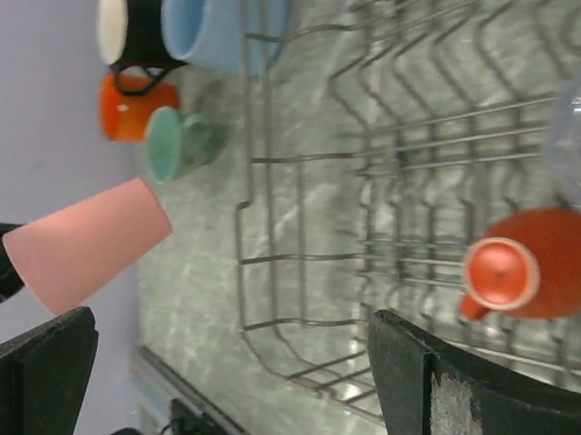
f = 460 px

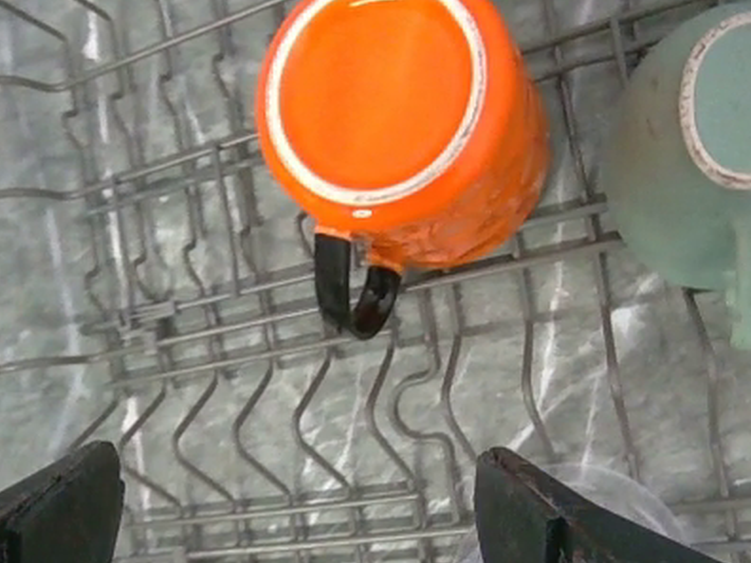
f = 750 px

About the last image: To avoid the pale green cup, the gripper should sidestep left.
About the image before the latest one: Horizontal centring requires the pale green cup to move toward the right.
